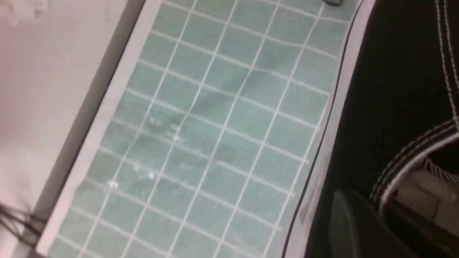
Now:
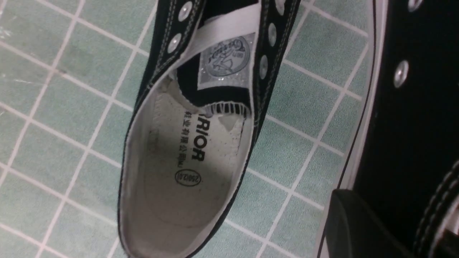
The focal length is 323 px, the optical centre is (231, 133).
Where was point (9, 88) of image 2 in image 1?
[184, 173]
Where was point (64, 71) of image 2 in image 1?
[218, 160]
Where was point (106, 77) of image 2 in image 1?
[245, 163]
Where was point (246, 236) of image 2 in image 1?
out of view
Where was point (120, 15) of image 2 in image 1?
[252, 124]
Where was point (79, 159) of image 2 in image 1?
[230, 217]
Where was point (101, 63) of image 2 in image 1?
[242, 154]
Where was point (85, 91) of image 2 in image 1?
[232, 172]
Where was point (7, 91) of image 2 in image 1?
[182, 174]
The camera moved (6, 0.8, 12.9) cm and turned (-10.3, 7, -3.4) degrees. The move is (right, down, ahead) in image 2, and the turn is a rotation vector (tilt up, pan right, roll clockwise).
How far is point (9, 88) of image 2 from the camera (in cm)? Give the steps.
Match in image 1: (184, 173)
Lens distortion: small
Corrected for the turn = (184, 173) rotated by (10.3, -7, 3.4) degrees = (142, 111)
Parallax in x = 142 - 9 = 133 px
Pixels from centre = 142 - 231 = -89 px
Depth = (focal length * move right - pixels from centre * move ahead) / parallax = (323 * 6 - (-89) * 12.9) / 133 = (1938 - (-1148.1)) / 133 = 3086.1 / 133 = 23.2 cm
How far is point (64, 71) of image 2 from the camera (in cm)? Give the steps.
Match in image 1: (218, 160)
Lens distortion: small
Corrected for the turn = (218, 160) rotated by (10.3, -7, 3.4) degrees = (178, 100)
Parallax in x = 178 - 64 = 114 px
Pixels from centre = 178 - 231 = -53 px
Depth = (focal length * move right - pixels from centre * move ahead) / parallax = (323 * 6 - (-53) * 12.9) / 114 = (1938 - (-683.7)) / 114 = 2621.7 / 114 = 23.0 cm
